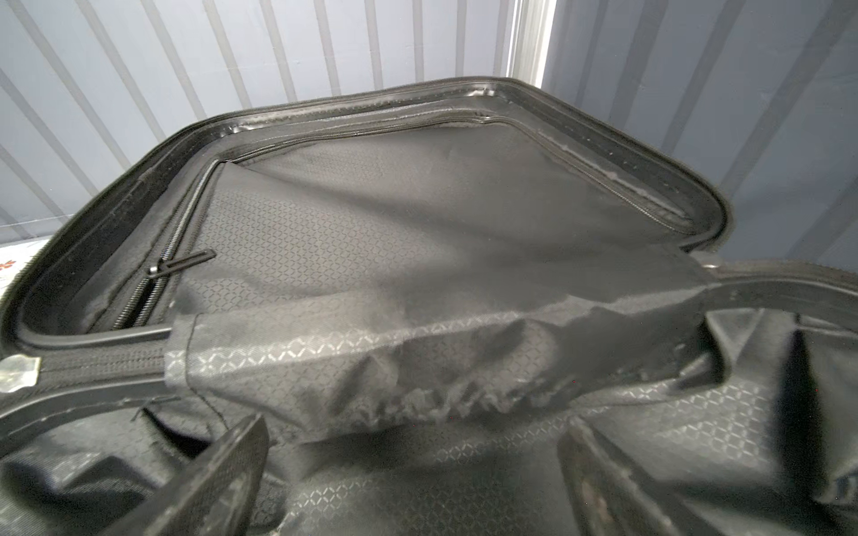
Distance from the jaw tips to the luggage at <394, 311> along the approach axis, in metres? No need to be exact. -> 0.04 m
Tell me if the tool tip is pointed at the luggage at <394, 311> with no more than 0.031 m of miss. -> Yes
